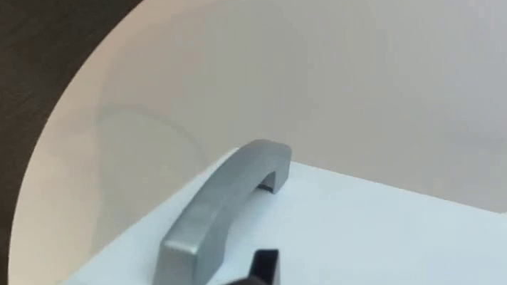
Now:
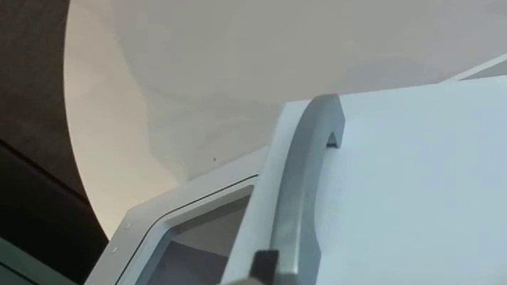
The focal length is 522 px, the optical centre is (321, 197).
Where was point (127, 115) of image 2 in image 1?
[79, 212]
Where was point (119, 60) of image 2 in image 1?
[88, 157]
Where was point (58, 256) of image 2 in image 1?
out of view
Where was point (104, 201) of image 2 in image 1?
out of view
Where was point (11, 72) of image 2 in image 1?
out of view
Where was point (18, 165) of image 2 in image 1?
out of view
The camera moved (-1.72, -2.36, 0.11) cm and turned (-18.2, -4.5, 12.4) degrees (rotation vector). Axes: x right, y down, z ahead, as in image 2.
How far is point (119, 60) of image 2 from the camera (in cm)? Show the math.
In image 1: (88, 157)
Lens distortion: small
Corrected for the turn = (88, 157) rotated by (18.2, 4.5, -12.4) degrees = (102, 36)
Disparity in y = 36 - 60 = -24 px
Pixels from centre = 36 - 197 = -161 px
Depth = (focal length · move down - pixels from centre · move ahead) / disparity = (522 · (-2.36) - (-161) · 0.11) / (-24) = (-1231.92 - (-17.71)) / (-24) = -1214.21 / (-24) = 50.6 cm
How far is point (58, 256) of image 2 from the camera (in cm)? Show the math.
In image 1: out of view, so can't triangulate
Depth by eye ≈ 193.8 cm
